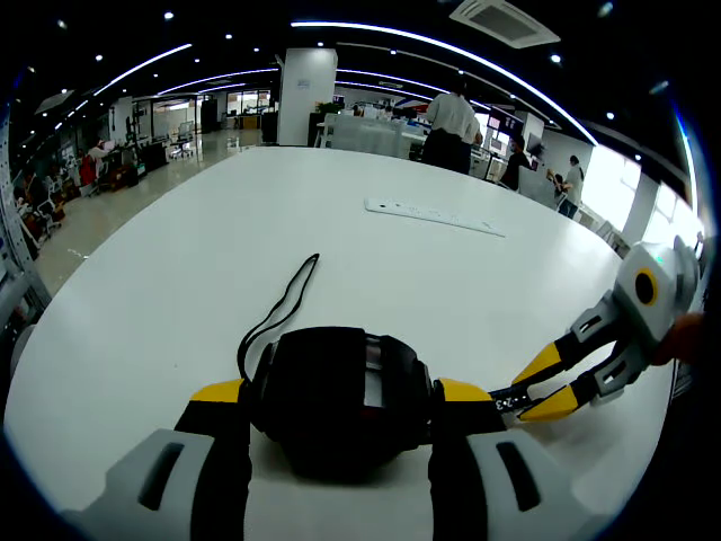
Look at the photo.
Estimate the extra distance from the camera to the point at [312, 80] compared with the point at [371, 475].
3.78 meters.
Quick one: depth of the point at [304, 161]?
0.65 meters.
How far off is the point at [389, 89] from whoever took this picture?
4.89 meters.
